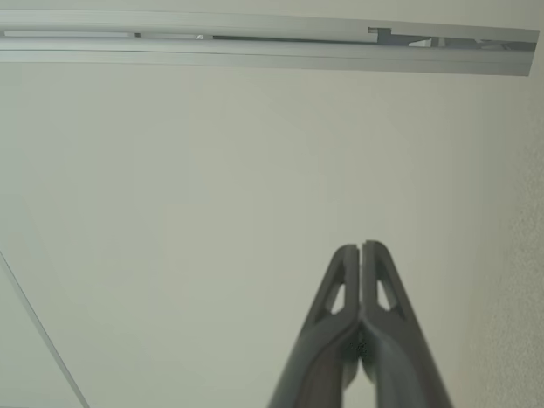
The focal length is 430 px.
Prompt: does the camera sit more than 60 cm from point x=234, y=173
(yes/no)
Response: yes

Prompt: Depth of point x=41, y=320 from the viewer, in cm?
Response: 113.4 cm

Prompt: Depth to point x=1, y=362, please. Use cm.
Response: 121.5 cm

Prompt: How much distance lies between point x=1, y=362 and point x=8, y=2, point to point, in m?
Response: 0.901 m

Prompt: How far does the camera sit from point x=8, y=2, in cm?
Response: 74.5 cm

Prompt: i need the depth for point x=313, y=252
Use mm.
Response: 879 mm

